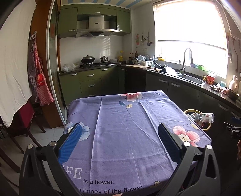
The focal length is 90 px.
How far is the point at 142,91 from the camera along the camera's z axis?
1472 mm

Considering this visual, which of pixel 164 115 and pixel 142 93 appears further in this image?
pixel 142 93

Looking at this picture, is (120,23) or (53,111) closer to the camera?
(53,111)

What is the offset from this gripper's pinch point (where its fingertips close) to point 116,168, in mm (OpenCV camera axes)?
(-9, 167, 86)

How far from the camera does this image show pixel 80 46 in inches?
72.87

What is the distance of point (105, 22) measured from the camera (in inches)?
72.45

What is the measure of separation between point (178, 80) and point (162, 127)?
985 mm

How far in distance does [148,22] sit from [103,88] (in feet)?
5.993

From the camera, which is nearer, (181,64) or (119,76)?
(181,64)

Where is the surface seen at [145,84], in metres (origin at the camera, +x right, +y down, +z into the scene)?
(0.390, -0.218, 1.369)

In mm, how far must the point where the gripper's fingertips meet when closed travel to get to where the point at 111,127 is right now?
265

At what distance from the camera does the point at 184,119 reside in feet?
1.289

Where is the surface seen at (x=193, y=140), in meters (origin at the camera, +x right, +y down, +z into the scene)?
(0.308, 0.172, 0.263)

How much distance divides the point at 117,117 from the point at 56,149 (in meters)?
0.387

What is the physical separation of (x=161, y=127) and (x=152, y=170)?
0.673 feet

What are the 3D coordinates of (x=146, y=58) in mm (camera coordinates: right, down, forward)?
(558, -843, 1773)

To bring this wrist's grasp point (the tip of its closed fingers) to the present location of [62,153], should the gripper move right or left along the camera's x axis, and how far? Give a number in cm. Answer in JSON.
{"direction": "left", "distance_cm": 5.2}

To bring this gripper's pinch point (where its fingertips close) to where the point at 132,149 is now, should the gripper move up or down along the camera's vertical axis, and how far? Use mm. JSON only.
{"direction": "down", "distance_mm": 137}

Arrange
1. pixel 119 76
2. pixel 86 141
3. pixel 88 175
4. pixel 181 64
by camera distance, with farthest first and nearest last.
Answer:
1. pixel 119 76
2. pixel 181 64
3. pixel 86 141
4. pixel 88 175

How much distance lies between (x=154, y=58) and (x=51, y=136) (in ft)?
7.512

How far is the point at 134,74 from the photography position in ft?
5.065

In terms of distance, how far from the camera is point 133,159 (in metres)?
0.241

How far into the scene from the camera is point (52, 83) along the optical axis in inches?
38.86

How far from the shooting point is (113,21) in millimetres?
1734

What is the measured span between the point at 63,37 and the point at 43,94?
60.31 inches

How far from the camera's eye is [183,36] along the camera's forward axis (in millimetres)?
1029

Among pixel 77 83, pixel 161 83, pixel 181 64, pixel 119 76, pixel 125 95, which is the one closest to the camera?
pixel 125 95
